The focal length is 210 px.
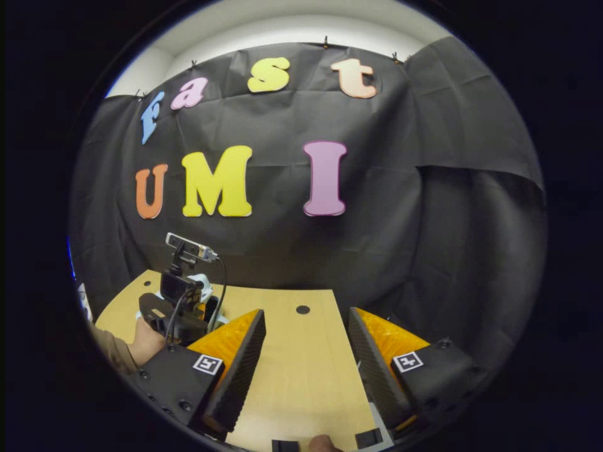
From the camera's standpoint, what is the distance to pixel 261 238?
0.815 metres

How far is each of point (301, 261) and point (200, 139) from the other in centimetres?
75.0

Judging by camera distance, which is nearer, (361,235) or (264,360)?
(264,360)

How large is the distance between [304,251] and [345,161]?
0.436 meters

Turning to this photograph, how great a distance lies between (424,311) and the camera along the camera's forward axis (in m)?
0.780

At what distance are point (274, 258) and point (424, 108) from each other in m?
1.036

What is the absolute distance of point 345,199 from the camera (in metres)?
0.793

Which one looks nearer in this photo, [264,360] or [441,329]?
[264,360]

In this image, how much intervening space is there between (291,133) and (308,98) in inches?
7.90

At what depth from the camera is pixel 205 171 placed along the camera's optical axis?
76.5cm

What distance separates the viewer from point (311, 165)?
750mm

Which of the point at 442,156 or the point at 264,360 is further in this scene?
the point at 442,156

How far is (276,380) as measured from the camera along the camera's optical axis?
409mm

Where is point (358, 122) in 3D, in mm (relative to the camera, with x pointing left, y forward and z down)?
(-224, 716, -477)

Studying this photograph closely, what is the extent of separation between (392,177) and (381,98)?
42.2 centimetres

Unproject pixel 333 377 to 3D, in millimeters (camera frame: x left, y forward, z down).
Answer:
(-91, 421, 475)

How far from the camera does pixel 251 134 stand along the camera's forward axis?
73.4cm

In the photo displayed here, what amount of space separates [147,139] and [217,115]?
435 mm

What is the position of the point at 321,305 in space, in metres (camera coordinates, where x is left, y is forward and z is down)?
(-0.085, 0.784, 0.365)

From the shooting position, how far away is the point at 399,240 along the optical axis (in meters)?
0.842

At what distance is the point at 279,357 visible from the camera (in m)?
0.505
